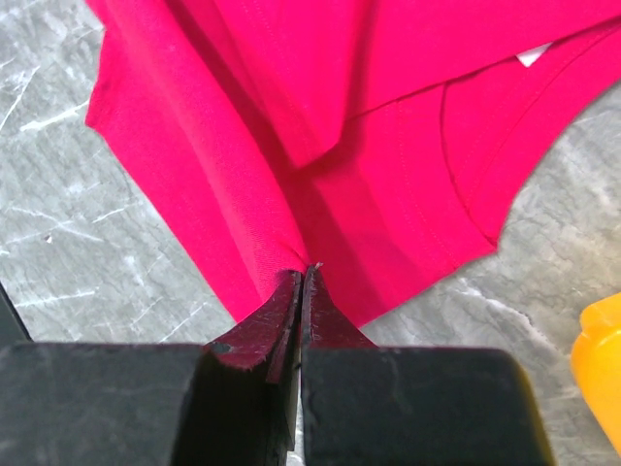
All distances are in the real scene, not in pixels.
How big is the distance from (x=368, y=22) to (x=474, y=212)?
0.338 feet

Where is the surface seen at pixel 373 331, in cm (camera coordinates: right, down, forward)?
(3.0, 5.4, 20.6)

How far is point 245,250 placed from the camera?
0.186 metres

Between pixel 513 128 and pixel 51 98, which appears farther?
pixel 51 98

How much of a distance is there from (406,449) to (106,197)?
0.913ft

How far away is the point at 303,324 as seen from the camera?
0.303 feet

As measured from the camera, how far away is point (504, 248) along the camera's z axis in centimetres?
17.8

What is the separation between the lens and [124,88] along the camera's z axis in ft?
0.776

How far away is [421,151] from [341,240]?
0.060 m

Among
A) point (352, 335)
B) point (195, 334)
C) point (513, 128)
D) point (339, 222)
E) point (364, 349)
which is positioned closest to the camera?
point (364, 349)

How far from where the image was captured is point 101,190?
0.852ft

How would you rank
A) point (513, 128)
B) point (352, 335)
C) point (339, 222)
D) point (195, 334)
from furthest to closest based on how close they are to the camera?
1. point (195, 334)
2. point (339, 222)
3. point (513, 128)
4. point (352, 335)

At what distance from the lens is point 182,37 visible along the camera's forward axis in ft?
0.673

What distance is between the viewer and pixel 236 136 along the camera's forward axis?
0.610 feet

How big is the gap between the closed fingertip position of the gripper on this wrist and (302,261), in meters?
0.020

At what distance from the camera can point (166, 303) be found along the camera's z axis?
0.252m

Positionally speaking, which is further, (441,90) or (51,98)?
(51,98)

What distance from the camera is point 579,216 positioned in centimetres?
16.6

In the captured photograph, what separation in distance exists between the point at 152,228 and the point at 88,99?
0.323ft

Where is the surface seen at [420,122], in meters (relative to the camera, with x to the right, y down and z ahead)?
(0.049, -0.051, 0.181)

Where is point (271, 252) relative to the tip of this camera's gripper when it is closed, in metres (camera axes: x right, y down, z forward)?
(-0.016, -0.009, 0.023)

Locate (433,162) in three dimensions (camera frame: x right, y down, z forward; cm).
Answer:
(5.5, -3.2, 18.1)

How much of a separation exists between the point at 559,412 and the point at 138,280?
25.5cm

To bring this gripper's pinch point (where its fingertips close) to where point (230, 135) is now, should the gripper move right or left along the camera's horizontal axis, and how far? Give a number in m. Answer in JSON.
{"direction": "left", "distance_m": 0.037}

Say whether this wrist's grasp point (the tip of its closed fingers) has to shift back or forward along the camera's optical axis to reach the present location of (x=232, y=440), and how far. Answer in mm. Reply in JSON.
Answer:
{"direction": "back", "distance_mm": 103}

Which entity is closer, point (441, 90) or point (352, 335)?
point (352, 335)

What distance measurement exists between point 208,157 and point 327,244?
7.5 centimetres
